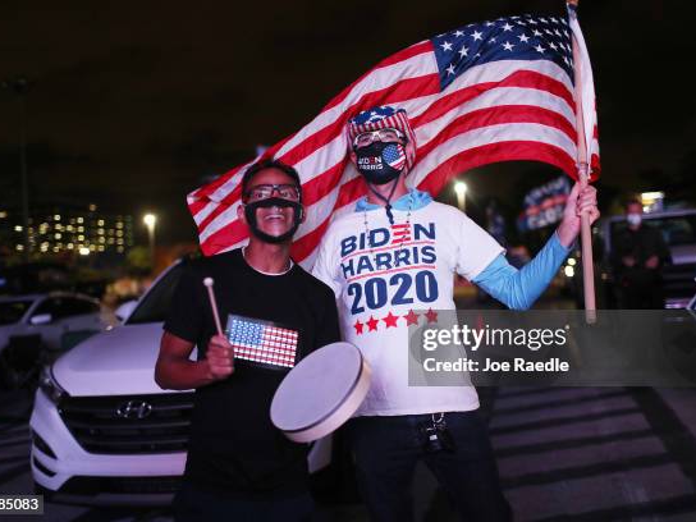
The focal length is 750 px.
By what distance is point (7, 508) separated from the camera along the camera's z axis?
544cm

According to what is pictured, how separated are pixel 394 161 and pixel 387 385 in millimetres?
931

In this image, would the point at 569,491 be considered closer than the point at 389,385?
No

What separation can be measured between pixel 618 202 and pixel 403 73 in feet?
242

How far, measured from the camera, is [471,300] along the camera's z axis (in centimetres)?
3126

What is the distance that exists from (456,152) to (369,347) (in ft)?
5.82

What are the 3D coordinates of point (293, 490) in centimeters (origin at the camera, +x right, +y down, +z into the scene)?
(-19, 82, 267)

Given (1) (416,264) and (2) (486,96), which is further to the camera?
(2) (486,96)

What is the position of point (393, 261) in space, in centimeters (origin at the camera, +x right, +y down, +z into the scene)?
(18, 0, 297)

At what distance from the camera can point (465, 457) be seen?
280cm

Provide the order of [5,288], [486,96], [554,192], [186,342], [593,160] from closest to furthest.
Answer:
1. [186,342]
2. [593,160]
3. [486,96]
4. [5,288]
5. [554,192]

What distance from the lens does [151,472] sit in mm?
4531

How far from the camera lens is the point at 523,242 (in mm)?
70921

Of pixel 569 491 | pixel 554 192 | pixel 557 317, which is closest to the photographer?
pixel 569 491

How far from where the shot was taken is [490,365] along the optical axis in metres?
5.64

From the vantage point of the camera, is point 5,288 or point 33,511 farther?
point 5,288

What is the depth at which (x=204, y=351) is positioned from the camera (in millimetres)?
2764

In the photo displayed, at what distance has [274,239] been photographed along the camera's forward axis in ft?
9.26

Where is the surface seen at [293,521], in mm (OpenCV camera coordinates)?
(-190, 910, 2623)

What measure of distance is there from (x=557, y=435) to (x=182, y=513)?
5.03 metres

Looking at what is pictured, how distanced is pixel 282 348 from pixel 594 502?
3.24m

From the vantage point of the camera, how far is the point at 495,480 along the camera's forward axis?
9.25 feet

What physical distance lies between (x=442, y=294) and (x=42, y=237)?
3081cm
